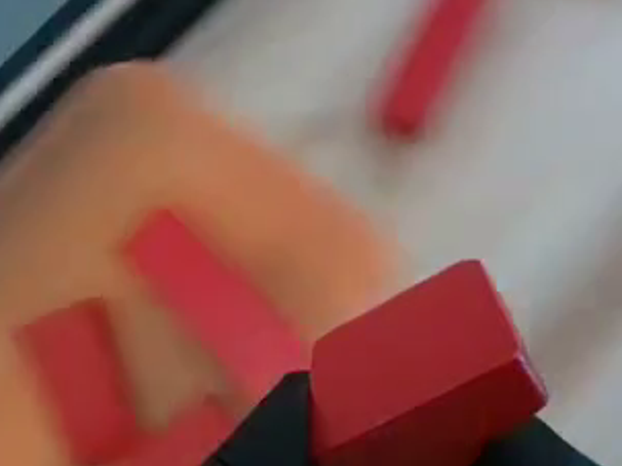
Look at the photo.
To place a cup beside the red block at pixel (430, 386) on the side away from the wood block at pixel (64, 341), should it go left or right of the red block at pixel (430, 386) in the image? Right.
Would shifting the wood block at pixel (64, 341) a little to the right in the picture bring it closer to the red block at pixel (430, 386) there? Yes.
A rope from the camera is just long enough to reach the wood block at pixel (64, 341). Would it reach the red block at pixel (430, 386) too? Yes.
